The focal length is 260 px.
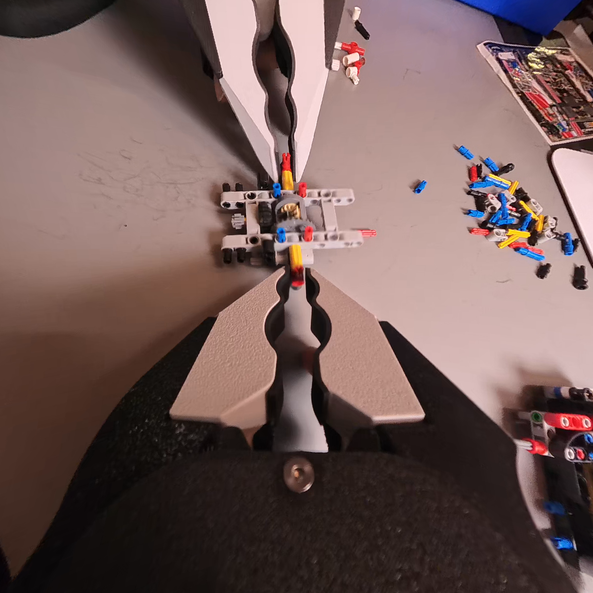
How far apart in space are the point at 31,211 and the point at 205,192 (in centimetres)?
9.6

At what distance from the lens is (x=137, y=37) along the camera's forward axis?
0.208 m

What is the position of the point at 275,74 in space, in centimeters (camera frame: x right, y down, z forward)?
(-1.9, -19.8, 22.7)

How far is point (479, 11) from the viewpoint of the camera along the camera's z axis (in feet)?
1.156

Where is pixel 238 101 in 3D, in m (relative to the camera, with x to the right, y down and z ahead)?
(-0.034, -0.114, 0.150)

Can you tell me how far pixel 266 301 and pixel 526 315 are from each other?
8.41 inches

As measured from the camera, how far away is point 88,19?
203 mm

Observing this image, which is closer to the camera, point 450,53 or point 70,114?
point 70,114

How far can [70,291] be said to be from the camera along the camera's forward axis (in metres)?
0.141

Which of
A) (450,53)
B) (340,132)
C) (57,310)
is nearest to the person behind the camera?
(57,310)

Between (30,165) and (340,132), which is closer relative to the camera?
(30,165)

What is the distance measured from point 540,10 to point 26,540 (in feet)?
2.302

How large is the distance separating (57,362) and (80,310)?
1.06 inches

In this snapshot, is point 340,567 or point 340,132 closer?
point 340,567

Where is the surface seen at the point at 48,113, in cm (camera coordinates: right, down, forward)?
(-16.2, -12.0, 17.1)

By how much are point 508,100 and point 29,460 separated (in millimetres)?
505

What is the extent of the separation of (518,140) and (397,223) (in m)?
0.205

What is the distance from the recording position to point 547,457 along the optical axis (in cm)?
16.1

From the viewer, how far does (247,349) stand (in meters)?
0.083

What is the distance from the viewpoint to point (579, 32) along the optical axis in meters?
0.404

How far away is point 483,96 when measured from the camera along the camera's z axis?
285mm

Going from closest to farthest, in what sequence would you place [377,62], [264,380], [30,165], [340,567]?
[340,567] < [264,380] < [30,165] < [377,62]

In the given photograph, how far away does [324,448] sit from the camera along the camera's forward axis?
0.141 m
